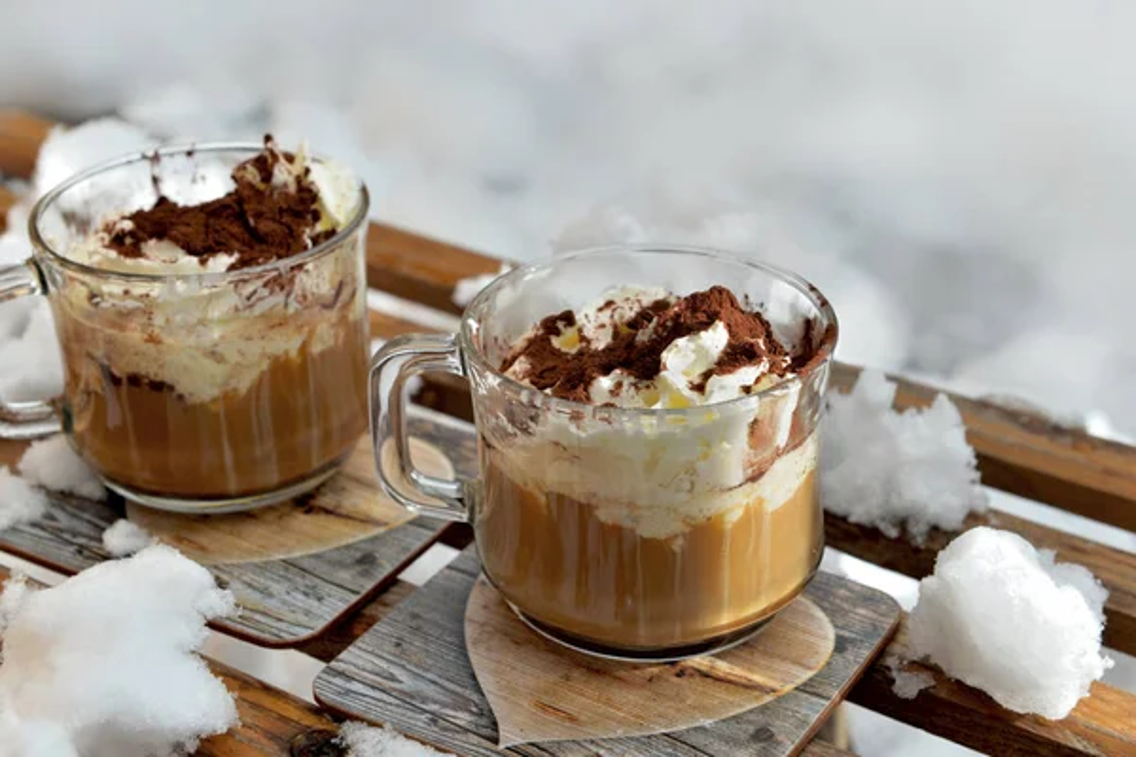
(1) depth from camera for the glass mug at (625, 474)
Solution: 53.0 cm
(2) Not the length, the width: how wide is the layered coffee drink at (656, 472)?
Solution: 8.7 cm
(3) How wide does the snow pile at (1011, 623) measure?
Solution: 4.8 cm
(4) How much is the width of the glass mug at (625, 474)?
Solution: 9.9 cm
